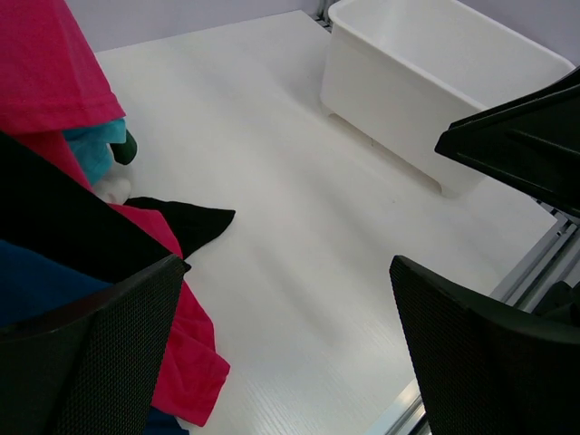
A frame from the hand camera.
Distance between the spot at column 181, row 167 and the spot at column 375, row 280 please
[m]
0.311m
Pick the nearer of the spot at column 28, row 410 and the spot at column 559, row 249.
The spot at column 28, row 410
Tell me how far into the scene the spot at column 283, row 146 sits, measured from the camera. [m]
0.565m
How far do you reckon the spot at column 283, row 146 is from the spot at column 28, row 410? [m]
0.524m
If you measured straight from the spot at column 326, row 395 to the spot at column 519, row 184 with a ruler, what would you get? [m]
0.290m
